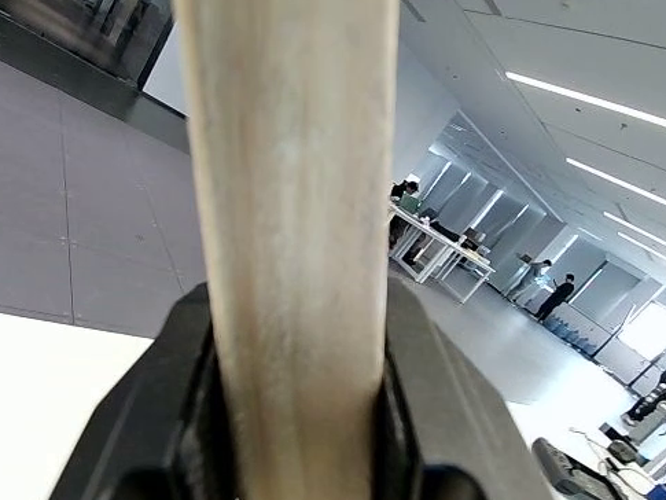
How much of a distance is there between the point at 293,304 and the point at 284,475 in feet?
0.097

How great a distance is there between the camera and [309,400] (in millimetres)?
61

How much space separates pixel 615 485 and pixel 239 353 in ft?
3.474

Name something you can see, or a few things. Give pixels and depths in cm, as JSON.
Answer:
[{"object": "leg", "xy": [291, 228], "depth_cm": 5.7}]

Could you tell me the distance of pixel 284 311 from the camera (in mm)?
58

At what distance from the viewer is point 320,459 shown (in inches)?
2.52

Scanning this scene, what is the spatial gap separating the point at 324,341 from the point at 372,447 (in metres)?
0.020

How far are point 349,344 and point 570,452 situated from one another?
1108mm

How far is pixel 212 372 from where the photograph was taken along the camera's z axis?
2.39 inches

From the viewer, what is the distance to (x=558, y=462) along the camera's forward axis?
0.760 m

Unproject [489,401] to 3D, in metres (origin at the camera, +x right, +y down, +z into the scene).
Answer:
(0.021, 0.020, 0.055)

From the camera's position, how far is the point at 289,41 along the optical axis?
5.2 centimetres

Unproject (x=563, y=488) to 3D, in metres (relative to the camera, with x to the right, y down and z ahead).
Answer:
(0.403, 0.416, 0.718)

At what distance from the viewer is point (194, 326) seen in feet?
0.223

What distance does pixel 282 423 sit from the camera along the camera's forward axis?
62 millimetres
